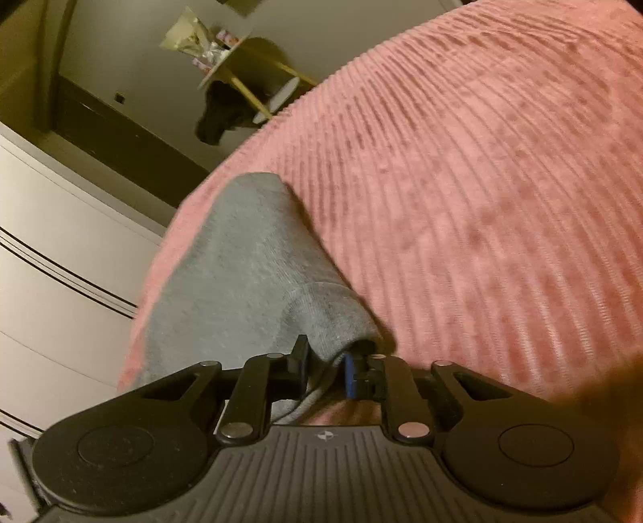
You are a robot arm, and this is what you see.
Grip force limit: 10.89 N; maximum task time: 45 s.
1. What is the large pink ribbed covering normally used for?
Covering a bed
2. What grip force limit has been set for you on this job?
The grip force limit is 10.89 N.
3. Relative to the camera, is the point at [503, 256] nearer than the point at [230, 95]? Answer yes or no.
yes
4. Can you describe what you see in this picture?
A black gripper is at a piece of grey fabric lying on a pink ribbed bedspread, with white panels on the left and a small table holding what looks like a bouquet in the background.
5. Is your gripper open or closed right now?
Your gripper is mostly closed, with its fingers close together.
6. Would the point at [151, 186] be farther from the viewpoint than the bedspread at [482, 201]? Answer yes or no.
yes
